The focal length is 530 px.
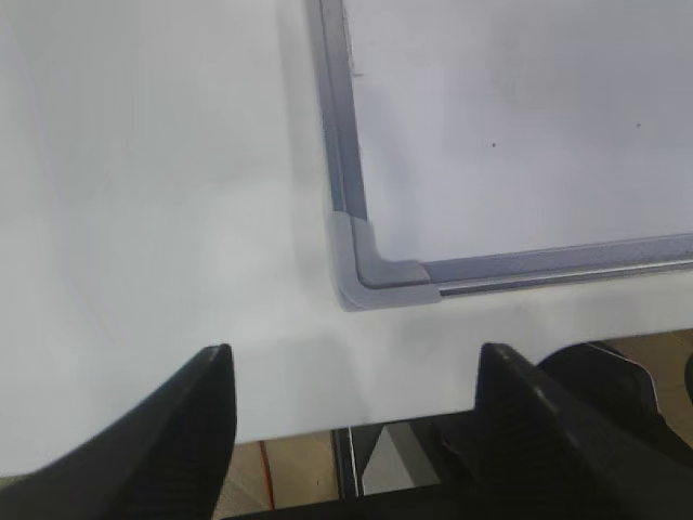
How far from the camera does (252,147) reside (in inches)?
10.20

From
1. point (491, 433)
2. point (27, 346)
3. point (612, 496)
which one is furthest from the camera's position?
point (27, 346)

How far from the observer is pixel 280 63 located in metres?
0.26

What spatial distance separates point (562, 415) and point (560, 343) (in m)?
0.19

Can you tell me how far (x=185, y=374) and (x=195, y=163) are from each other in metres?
0.17

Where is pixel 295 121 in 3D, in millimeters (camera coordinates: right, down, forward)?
(-25, -59, 262)

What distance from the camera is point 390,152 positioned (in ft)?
0.85

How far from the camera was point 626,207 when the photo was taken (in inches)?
10.30

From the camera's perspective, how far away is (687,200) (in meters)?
0.26

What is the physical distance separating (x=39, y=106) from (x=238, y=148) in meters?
0.10

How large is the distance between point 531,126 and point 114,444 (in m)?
0.24

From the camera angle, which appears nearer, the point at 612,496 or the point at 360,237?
the point at 612,496

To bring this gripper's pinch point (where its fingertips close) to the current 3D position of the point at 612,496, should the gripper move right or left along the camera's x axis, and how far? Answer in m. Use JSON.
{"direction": "right", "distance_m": 0.030}

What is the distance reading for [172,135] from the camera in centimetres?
25.7

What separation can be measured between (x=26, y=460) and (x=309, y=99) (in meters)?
0.21

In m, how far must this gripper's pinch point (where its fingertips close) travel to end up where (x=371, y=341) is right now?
0.13

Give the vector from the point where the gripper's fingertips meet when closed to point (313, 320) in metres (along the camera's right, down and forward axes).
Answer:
(-0.018, 0.005, 0.132)

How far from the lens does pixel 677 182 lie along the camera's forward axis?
0.868ft

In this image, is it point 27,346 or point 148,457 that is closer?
point 148,457

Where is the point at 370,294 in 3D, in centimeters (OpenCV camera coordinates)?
(1.1, 2.4, 24.4)

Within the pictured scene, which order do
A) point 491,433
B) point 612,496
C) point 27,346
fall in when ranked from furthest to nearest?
point 27,346 > point 491,433 > point 612,496

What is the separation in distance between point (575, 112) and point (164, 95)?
0.20 metres

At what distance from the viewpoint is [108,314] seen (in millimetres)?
248

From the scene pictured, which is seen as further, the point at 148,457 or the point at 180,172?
the point at 180,172

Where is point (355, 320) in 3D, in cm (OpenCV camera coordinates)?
(0.4, 3.7, 25.4)

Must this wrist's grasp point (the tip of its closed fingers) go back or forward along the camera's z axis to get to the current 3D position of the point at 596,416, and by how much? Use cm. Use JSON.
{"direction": "back", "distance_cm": 3.4}

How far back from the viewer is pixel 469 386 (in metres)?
0.26
